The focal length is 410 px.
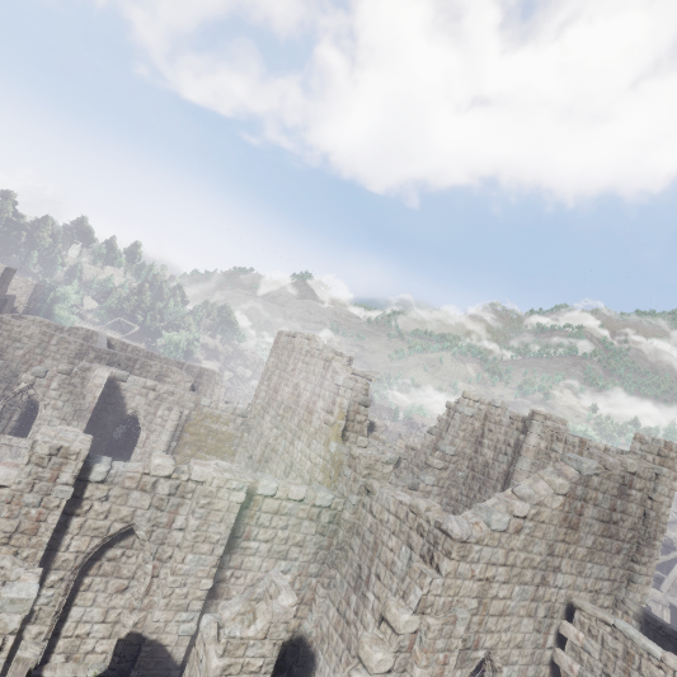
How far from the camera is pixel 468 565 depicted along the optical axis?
11.4 m

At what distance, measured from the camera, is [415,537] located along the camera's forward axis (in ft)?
40.4

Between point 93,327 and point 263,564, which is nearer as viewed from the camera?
point 263,564

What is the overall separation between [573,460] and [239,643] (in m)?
11.5

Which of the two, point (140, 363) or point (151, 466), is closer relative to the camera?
point (151, 466)

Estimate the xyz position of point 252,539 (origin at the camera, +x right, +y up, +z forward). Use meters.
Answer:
(-2.83, -6.64, 13.80)

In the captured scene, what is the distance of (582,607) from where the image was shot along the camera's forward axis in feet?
42.2

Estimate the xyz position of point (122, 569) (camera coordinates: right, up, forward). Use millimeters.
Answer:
(-6317, -6792, 12410)

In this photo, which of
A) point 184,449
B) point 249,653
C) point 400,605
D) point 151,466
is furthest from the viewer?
point 184,449

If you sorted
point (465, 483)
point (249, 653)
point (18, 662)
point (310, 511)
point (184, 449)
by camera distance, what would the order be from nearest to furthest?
1. point (18, 662)
2. point (249, 653)
3. point (310, 511)
4. point (465, 483)
5. point (184, 449)

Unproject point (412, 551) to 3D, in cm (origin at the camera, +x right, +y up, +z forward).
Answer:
(220, -633, 1225)

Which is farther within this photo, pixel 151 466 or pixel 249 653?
pixel 151 466

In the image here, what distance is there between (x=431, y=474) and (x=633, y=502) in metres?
9.83

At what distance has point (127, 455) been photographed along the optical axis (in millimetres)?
28758

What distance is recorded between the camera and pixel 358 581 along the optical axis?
544 inches

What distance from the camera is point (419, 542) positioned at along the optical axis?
1212 centimetres

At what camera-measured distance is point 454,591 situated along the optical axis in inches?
441

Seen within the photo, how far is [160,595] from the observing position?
12.6 metres

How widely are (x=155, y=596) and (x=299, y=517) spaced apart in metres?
4.72

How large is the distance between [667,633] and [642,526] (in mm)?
3199

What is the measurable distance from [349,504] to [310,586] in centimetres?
310

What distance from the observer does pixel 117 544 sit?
40.4 feet

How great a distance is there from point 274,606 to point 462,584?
563 cm
